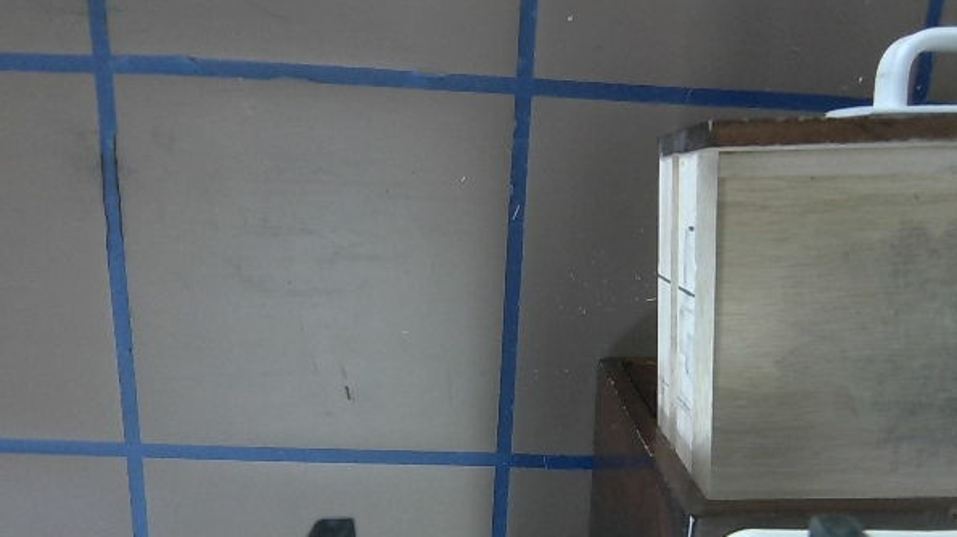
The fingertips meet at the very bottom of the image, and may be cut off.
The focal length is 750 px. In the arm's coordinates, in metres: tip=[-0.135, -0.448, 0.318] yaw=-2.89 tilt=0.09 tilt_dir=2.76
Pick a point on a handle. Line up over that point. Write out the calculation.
Handle: at (935, 39)
Spot straight below the gripper: (519, 274)
Offset right in the image ≈ 0.156 m
Offset up in the image ≈ 0.115 m
Image right, in the arm's axes = (cos(yaw), sin(yaw)) = (cos(-2.89), sin(-2.89)) = (-0.969, -0.249)
Image up, in the arm's axes = (-sin(yaw), cos(yaw)) = (0.249, -0.969)
Move = offset right · image right + offset up · image up = 0.156 · (-0.969, -0.249) + 0.115 · (0.249, -0.969) = (-0.123, -0.150) m
Goal = tip + move = (-0.135, -0.448) + (-0.123, -0.150) = (-0.258, -0.598) m
Distance to move = √((-0.123)² + (-0.150)²) = 0.194 m
Lined up already (within 0.02 m)? 0.194 ≥ 0.02, so no
